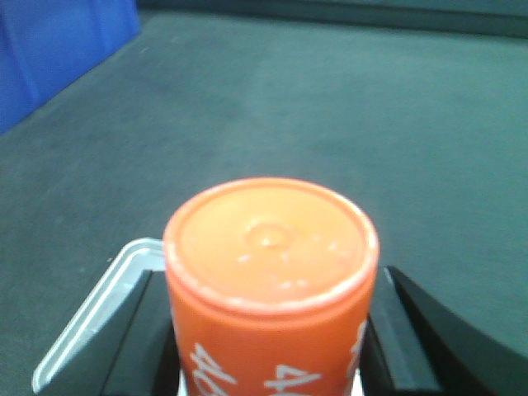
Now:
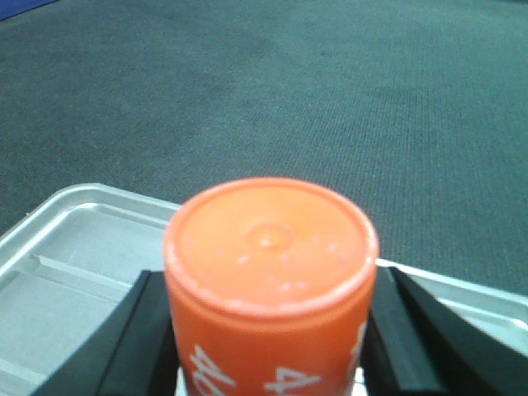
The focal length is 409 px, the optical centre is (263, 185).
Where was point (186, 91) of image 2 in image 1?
[186, 159]
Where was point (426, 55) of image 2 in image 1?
[353, 107]
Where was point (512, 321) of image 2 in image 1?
hidden
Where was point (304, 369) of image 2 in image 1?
moved
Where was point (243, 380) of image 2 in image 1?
moved
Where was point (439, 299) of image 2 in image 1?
hidden
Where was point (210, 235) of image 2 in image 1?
moved
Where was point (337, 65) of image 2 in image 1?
[289, 123]
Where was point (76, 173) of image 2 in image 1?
[131, 229]
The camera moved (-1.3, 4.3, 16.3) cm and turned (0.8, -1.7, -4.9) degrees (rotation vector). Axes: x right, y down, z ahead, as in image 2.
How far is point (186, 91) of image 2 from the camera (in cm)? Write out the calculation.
Same point in image 1: (186, 159)
Lens distortion: small
Without the rotation = (186, 159) rotated by (-0.8, 1.7, 4.9) degrees = (201, 159)
Shift in y = 159 − 91 = 68 px
Pixels from centre = 159 − 185 = -26 px
Depth = (focal length × move down − pixels from centre × move ahead) / shift = (409 × 4.3 − (-26) × 16.3) / 68 = (1758.7 − (-423.8)) / 68 = 2182.5 / 68 = 32.1 cm
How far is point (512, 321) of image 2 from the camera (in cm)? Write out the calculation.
Same point in image 1: hidden, so can't triangulate
Estimated depth ≈ 16.9 cm
